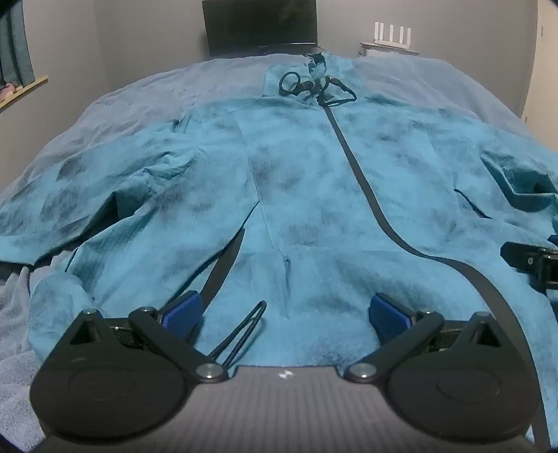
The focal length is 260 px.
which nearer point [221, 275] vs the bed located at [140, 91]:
Point [221, 275]
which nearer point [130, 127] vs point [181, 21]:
Point [130, 127]
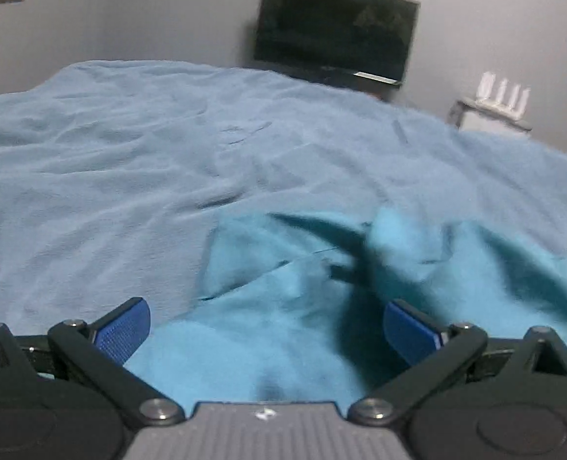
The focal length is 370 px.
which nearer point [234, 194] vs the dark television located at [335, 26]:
Point [234, 194]
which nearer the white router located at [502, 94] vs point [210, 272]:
Point [210, 272]
